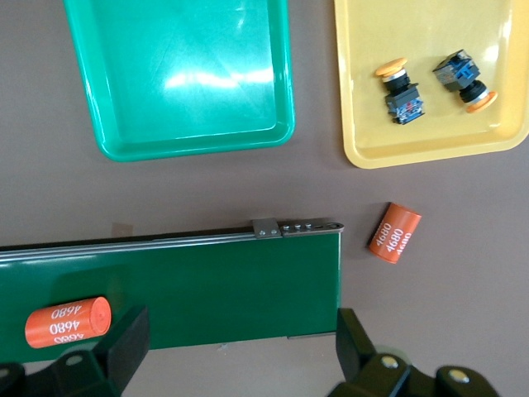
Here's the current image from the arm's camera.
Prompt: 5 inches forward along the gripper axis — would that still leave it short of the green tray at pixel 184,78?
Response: yes

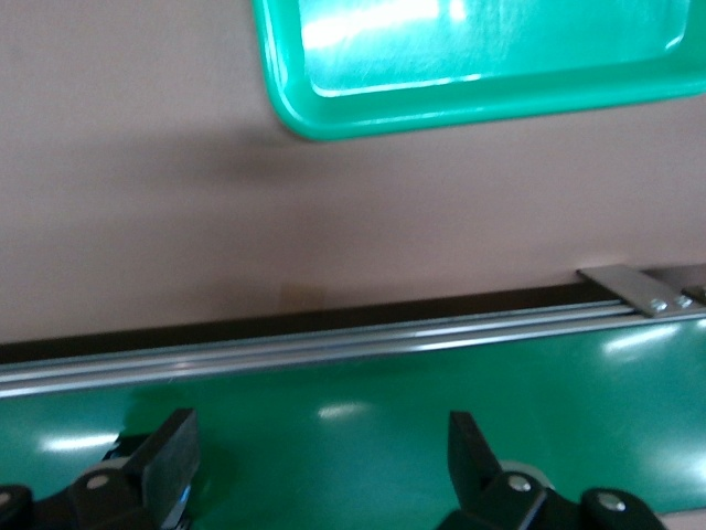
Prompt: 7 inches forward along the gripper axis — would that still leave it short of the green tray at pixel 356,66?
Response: no

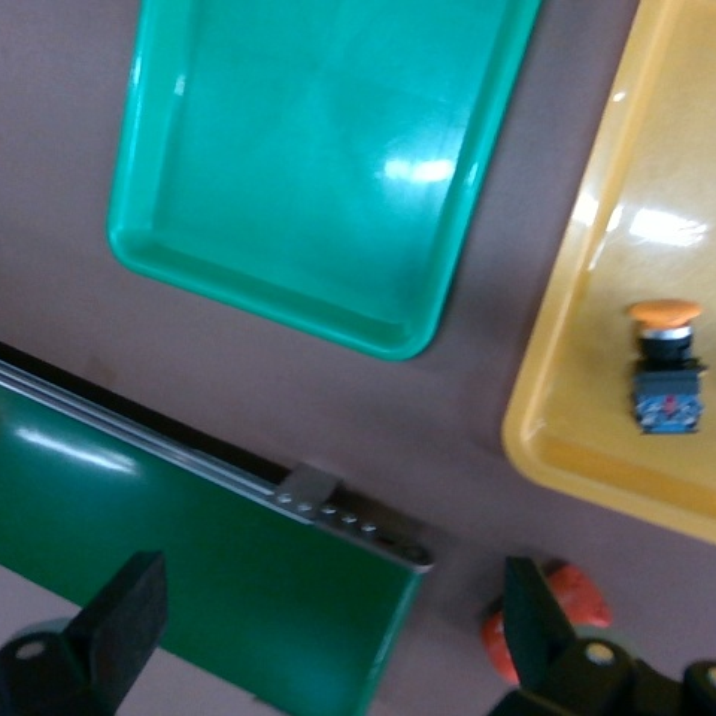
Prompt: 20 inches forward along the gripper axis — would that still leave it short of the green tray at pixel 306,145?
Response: no

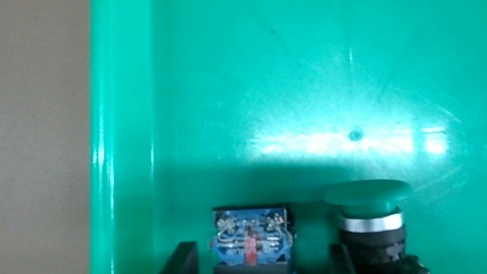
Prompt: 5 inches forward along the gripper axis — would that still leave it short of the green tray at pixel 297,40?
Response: no

